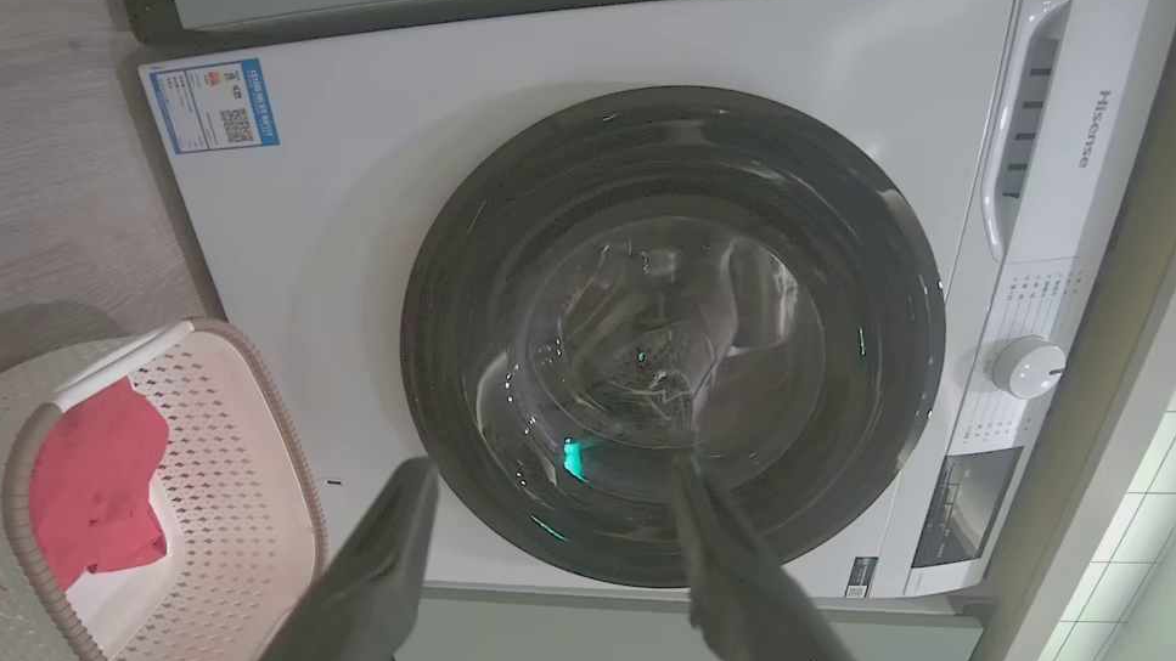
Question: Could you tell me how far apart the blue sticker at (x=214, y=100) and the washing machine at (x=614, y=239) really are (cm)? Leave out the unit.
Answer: 36.7

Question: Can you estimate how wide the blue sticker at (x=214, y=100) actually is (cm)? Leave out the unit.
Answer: 6.7

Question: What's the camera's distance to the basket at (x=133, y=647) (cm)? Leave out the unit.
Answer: 49.9

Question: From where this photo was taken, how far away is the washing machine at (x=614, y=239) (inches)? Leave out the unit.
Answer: 21.1

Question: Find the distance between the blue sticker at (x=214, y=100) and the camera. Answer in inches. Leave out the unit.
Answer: 20.0

